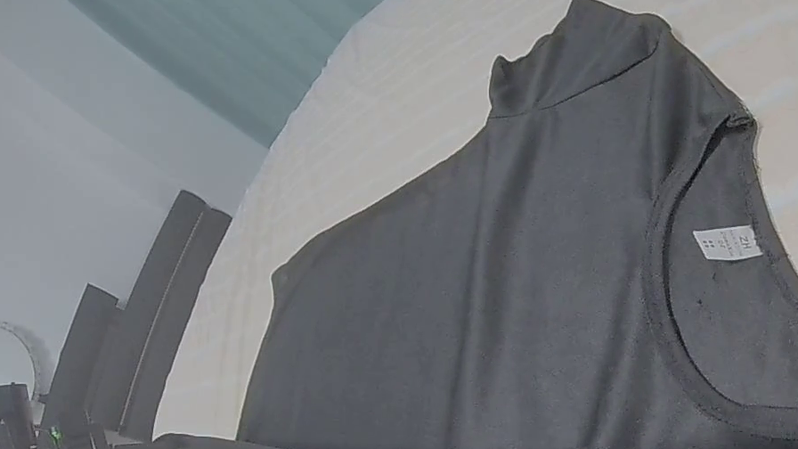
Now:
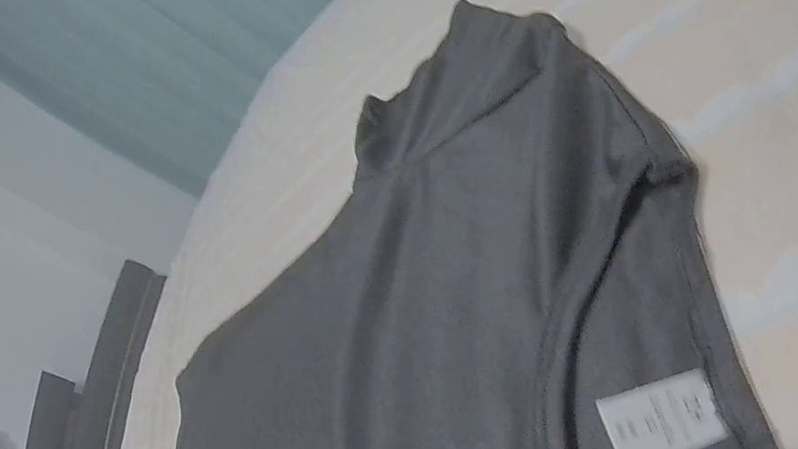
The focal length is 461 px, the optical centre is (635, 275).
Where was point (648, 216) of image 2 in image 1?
[724, 146]
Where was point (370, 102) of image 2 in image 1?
[499, 62]
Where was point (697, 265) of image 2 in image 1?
[752, 176]
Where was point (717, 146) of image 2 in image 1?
[769, 114]
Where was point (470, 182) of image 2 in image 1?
[595, 124]
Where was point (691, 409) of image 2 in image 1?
[743, 245]
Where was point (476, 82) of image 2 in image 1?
[597, 57]
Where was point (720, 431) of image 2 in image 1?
[759, 256]
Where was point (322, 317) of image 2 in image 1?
[457, 212]
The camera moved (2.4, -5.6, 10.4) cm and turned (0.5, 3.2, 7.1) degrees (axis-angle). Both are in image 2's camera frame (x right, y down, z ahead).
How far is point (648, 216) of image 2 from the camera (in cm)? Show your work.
Same point in image 1: (724, 146)
Lens distortion: small
Without the rotation = (724, 146) rotated by (-0.5, -3.2, -7.1) degrees = (681, 143)
Parallax in y = 143 - 216 = -73 px
Pixels from centre = 143 - 275 = -132 px
Depth = (focal length · move down - pixels from centre · move ahead) / parallax = (461 · (-5.6) - (-132) · 10.4) / (-73) = (-2581.6 - (-1372.8)) / (-73) = -1208.8 / (-73) = 16.6 cm
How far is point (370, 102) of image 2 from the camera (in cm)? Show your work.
Same point in image 1: (499, 62)
Lens distortion: too large to triangulate
Depth by eye ≈ 32.0 cm
